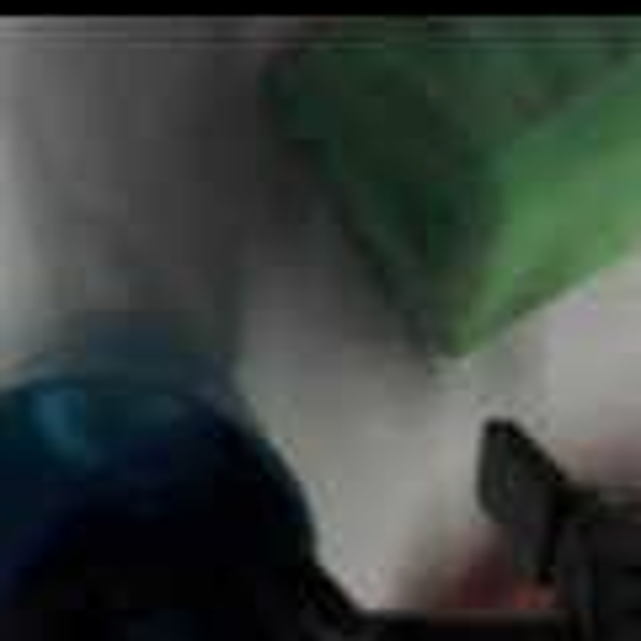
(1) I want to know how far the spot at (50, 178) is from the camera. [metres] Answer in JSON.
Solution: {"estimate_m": 0.168}
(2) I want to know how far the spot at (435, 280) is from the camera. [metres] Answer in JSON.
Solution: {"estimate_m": 0.158}
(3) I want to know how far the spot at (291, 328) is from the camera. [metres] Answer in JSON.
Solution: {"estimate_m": 0.190}
